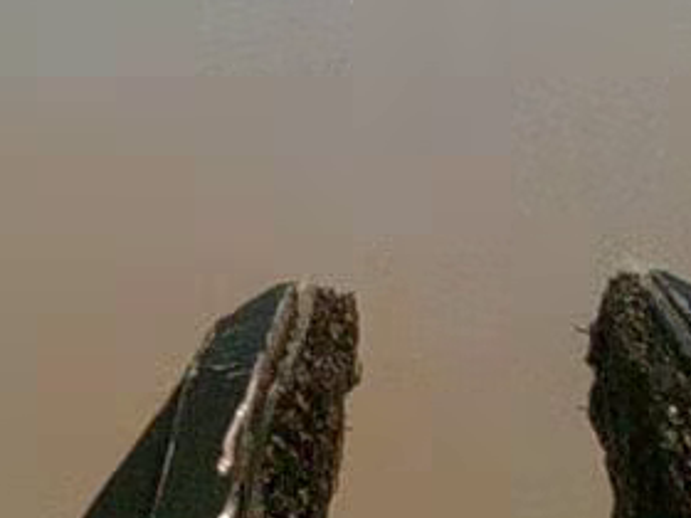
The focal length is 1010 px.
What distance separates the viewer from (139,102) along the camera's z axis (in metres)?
0.294

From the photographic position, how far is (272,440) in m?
0.086

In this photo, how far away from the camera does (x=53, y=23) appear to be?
27.0 cm

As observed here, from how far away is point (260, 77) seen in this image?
0.308 meters

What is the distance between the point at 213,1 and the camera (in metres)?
0.287

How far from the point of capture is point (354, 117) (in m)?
0.332

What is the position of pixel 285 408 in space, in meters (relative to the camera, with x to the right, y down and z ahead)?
(-0.005, 0.013, 0.091)

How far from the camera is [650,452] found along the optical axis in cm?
8.5

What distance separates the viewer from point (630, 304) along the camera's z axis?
99 mm

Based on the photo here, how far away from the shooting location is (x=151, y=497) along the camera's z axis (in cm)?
7.9
